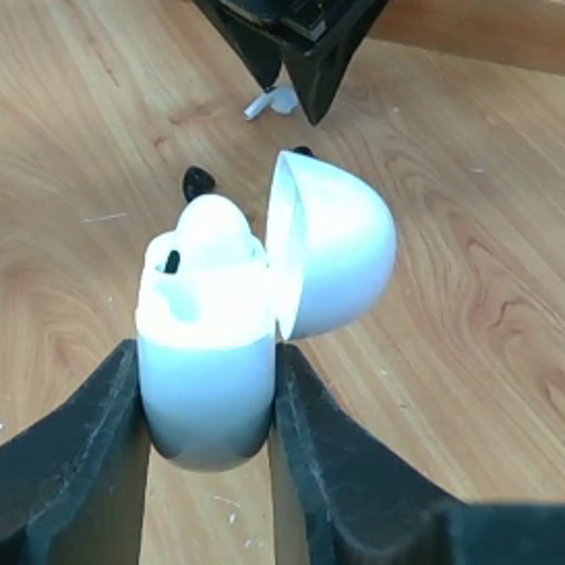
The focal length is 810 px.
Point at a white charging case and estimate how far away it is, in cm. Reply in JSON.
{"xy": [214, 315], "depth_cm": 11.4}
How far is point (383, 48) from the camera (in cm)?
51.5
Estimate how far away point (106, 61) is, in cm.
49.6
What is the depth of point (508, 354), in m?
0.35
